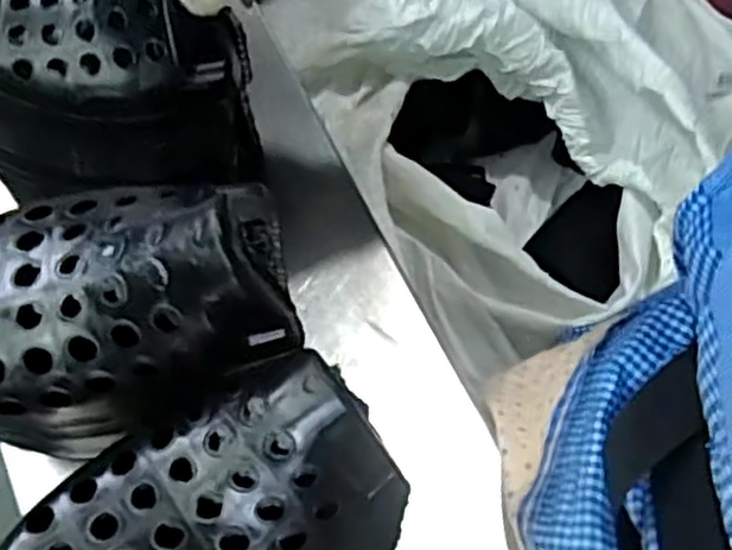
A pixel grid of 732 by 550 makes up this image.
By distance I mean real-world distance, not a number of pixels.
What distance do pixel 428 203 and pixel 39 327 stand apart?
561 mm

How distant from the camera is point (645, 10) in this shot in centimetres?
98.1

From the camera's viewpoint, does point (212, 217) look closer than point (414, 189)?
Yes

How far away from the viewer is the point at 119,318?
11.52 inches

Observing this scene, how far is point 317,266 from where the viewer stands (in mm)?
523

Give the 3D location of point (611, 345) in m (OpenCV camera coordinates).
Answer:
(0.137, 0.039, 0.448)

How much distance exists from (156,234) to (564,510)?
228mm

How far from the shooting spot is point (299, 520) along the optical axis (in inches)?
12.15

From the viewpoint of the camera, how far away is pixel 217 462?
0.30 meters

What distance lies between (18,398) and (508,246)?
56.3cm

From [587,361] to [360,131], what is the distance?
48.5 cm

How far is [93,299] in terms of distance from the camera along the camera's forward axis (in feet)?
0.97

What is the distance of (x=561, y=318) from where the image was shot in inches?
31.34

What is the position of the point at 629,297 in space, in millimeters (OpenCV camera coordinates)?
(266, 23, 809)

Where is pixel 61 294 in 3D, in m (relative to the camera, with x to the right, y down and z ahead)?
(-0.102, 0.007, 0.301)

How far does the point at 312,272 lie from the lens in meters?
0.52

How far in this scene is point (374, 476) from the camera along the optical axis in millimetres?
325

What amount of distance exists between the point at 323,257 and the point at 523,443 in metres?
0.17

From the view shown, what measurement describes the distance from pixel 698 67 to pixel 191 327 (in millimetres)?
869
